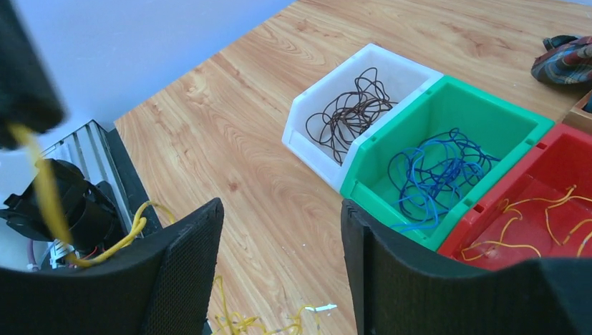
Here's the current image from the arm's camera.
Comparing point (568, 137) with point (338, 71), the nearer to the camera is point (568, 137).
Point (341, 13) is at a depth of 64 centimetres.
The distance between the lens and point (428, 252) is 8 centimetres.
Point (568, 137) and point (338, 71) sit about 26 centimetres from each other.
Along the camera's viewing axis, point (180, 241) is 9 centimetres out.
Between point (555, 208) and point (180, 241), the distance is 38 centimetres.
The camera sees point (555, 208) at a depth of 32 centimetres.
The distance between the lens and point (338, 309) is 32 centimetres.
